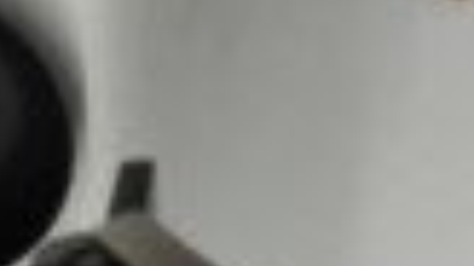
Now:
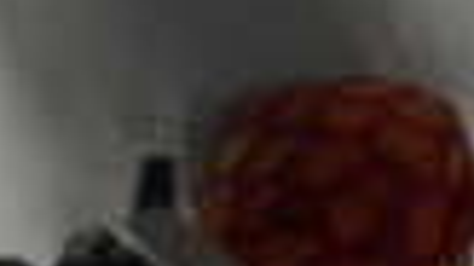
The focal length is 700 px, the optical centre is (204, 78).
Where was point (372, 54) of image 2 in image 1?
out of view
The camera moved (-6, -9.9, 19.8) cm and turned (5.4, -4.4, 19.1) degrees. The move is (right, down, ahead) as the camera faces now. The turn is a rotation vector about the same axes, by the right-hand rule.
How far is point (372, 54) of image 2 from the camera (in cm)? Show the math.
Match in image 1: out of view, so can't triangulate
Depth ≈ 18.6 cm
